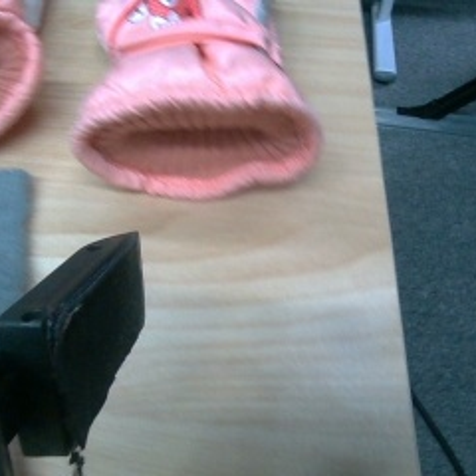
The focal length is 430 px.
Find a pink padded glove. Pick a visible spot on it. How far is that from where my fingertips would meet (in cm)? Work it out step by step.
Where the fingertips would meet: at (304, 270), depth ≈ 11.2 cm
Pink padded glove: at (197, 127), depth ≈ 17.0 cm
Forward = object depth − fingertip depth = 17.0 − 11.2 = 5.8 cm
Right of the fingertips ≈ -3.8 cm
Down from the fingertips ≈ -5.2 cm
Distance = √(forward² + right² + down²) = √(5.8² + (-3.8)² + (-5.2)²) = 8.7 cm
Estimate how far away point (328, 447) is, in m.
0.14
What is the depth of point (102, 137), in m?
0.17
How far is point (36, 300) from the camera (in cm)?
6.8
